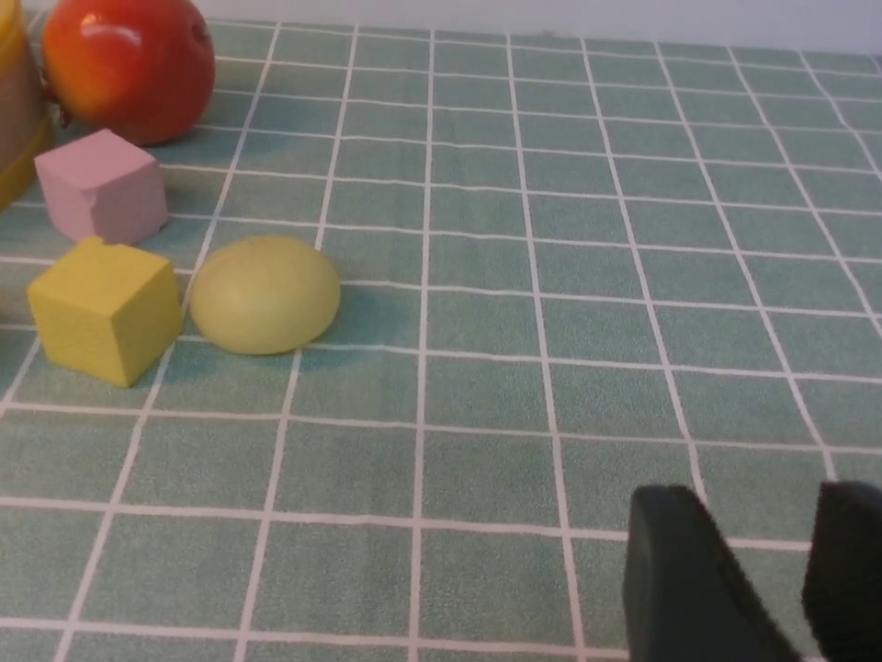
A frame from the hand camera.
With sorted(objs, key=lambda o: -o.x), would the yellow cube near (106, 304) appear after or before a detection at the image's centre column?
after
Suppose the yellow cube near (106, 304) gets bumped leftward in the photo. Does that move it toward the centre?
no
